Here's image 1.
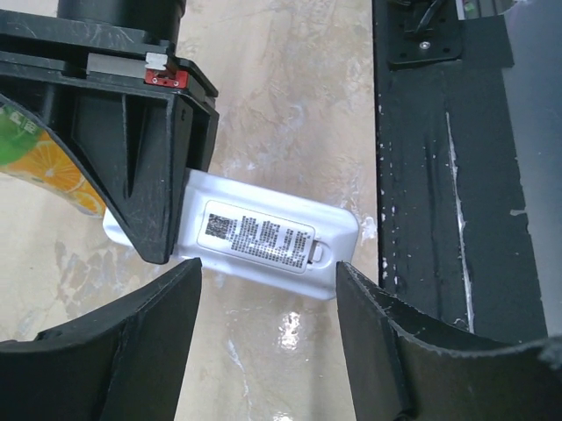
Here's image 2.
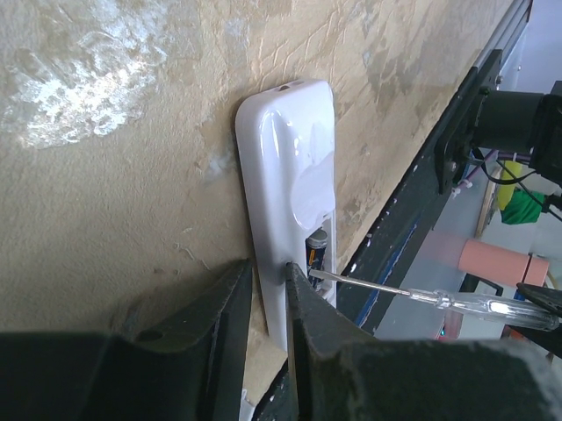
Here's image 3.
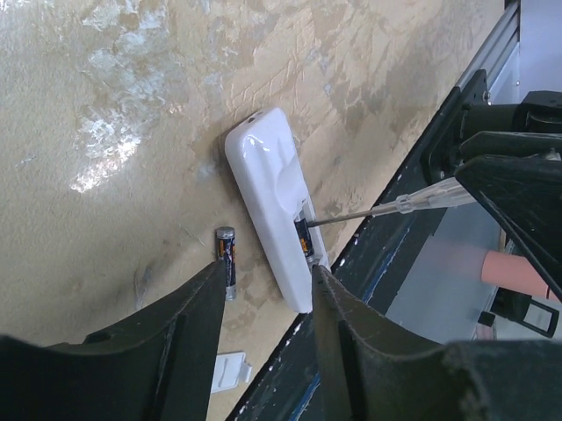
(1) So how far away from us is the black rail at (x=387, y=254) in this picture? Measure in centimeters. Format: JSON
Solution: {"result_cm": 34.2}
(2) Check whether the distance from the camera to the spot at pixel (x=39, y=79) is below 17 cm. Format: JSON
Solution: {"result": true}
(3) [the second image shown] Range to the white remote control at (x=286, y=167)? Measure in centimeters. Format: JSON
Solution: {"result_cm": 12.5}
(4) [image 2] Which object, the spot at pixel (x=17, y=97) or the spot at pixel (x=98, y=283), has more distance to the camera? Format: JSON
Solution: {"result": "spot at pixel (x=98, y=283)"}
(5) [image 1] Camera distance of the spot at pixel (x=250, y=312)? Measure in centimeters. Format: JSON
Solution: {"result_cm": 29.4}
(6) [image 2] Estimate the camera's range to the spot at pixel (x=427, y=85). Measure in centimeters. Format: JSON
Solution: {"result_cm": 27.5}
